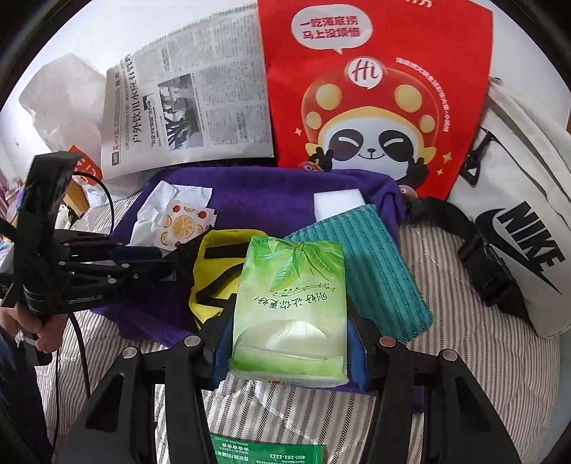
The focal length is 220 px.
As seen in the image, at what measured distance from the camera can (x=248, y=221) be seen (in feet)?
0.814

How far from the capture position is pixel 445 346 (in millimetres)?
148

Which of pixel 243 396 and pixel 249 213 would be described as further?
pixel 249 213

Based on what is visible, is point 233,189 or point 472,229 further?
point 233,189

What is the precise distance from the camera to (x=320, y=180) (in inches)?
9.50

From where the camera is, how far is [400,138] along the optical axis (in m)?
0.188

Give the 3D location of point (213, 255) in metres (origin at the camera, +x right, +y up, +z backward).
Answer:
(-0.071, -0.012, -0.193)

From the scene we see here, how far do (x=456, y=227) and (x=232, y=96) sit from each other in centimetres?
30.6

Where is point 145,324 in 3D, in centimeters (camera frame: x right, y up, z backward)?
(-12.2, -6.9, -14.7)

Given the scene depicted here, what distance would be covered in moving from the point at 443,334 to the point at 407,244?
107 millimetres

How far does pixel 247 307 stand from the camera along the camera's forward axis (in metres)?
0.095

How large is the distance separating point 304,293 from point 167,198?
0.868 ft

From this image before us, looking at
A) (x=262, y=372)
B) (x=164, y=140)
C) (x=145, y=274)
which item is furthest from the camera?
(x=164, y=140)

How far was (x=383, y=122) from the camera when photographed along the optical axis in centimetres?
18.2

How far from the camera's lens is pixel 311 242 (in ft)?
0.386

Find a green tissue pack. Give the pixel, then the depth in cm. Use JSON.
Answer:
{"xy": [291, 307], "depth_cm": 9.4}

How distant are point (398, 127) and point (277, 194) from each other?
0.160 meters

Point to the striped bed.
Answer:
(464, 357)

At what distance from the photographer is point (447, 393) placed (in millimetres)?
44
